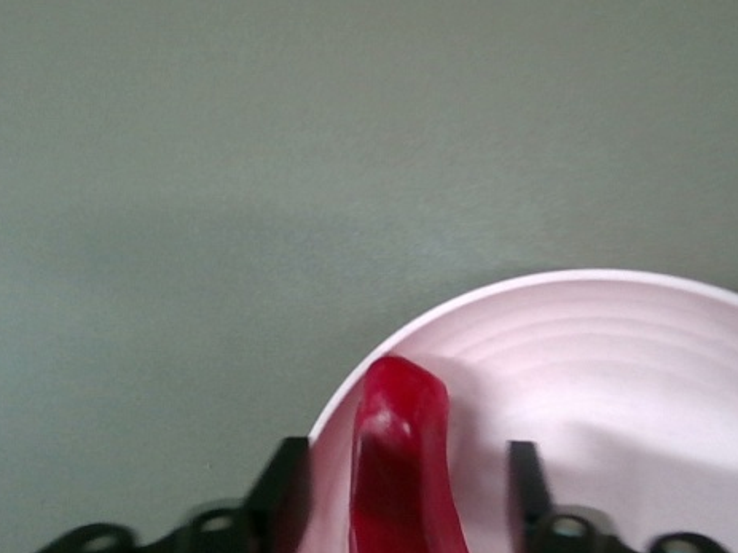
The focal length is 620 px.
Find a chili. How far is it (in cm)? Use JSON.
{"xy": [402, 502], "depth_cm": 16.8}
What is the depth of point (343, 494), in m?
0.197
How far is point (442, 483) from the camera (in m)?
0.176
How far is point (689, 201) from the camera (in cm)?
18.8
